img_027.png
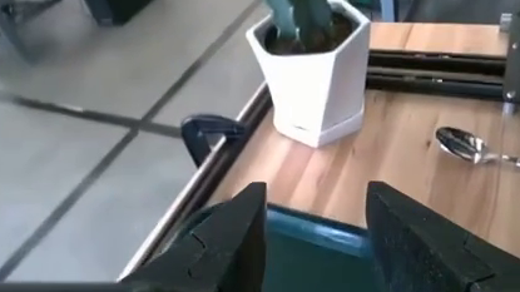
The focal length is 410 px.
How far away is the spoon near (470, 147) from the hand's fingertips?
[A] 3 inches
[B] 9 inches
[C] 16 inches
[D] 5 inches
[C]
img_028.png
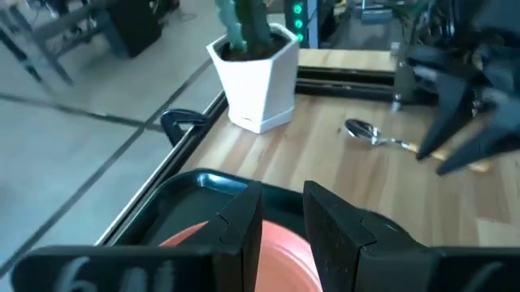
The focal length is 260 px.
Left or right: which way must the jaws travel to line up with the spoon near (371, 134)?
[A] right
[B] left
[A]
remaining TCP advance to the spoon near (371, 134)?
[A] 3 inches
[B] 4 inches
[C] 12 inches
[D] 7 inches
[C]
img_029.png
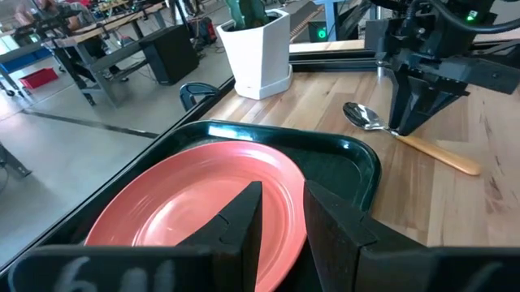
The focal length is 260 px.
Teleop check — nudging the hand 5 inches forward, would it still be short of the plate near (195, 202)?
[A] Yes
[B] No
[A]
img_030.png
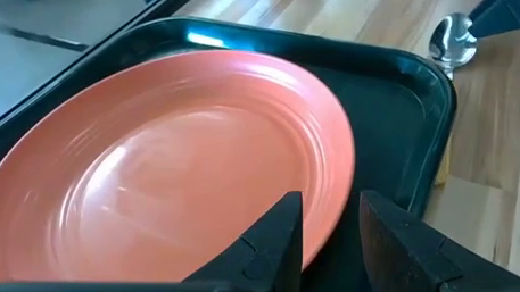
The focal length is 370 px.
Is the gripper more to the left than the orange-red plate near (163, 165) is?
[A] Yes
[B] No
[B]
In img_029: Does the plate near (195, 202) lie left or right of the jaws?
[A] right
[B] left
[B]
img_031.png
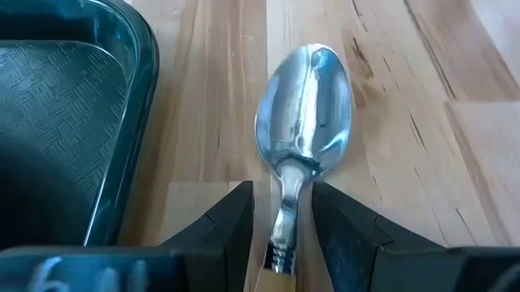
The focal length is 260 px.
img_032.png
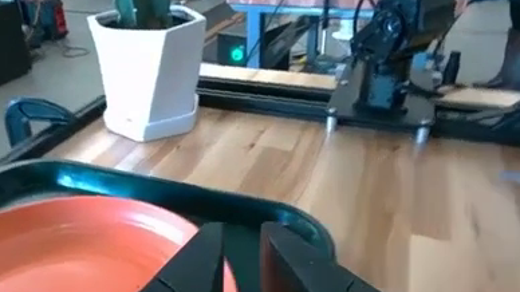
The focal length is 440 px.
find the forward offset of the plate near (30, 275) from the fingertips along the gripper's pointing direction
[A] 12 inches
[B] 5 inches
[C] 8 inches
[C]
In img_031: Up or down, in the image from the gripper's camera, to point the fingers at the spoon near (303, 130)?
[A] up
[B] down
[A]
